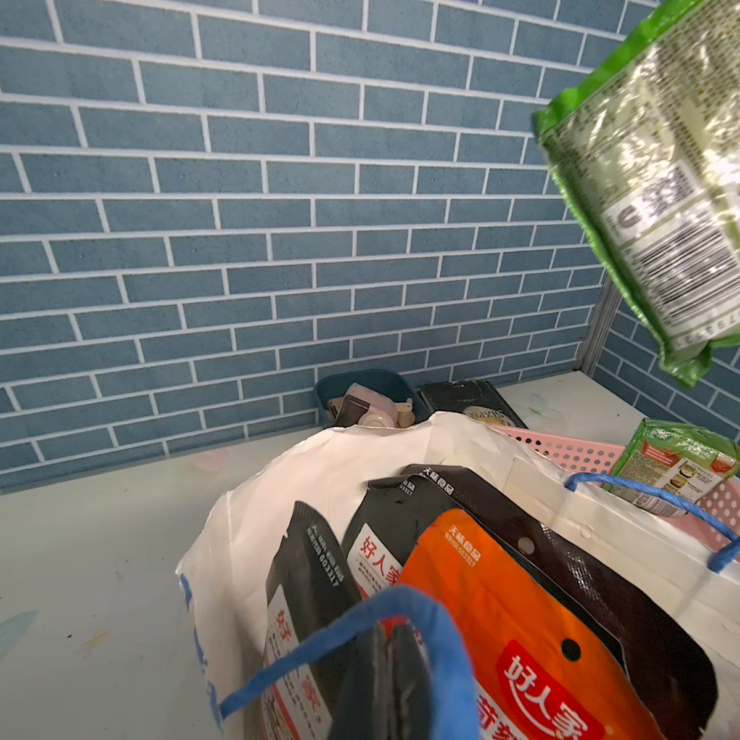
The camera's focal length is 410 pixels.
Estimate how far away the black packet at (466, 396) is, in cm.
74.1
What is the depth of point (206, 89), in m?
0.447
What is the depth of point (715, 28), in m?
0.145
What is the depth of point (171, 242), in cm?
50.6
